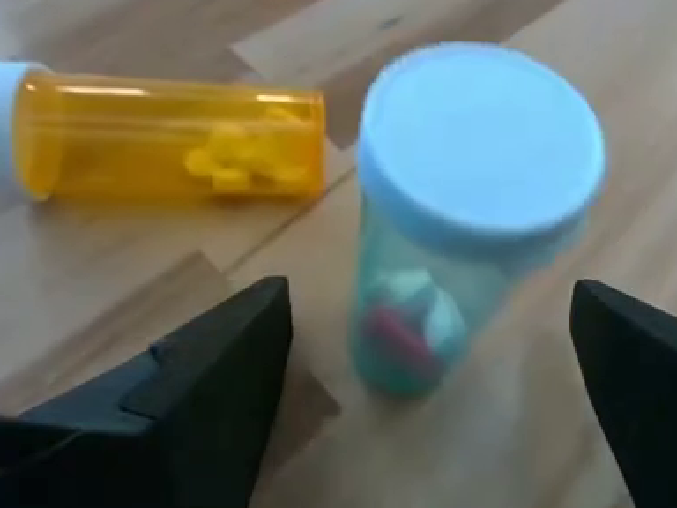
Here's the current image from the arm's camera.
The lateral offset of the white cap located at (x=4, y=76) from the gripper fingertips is 0.08 m to the left.
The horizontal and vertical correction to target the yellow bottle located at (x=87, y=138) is 0.07 m to the left and 0.03 m up.
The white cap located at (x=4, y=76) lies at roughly 0.10 m from the camera.
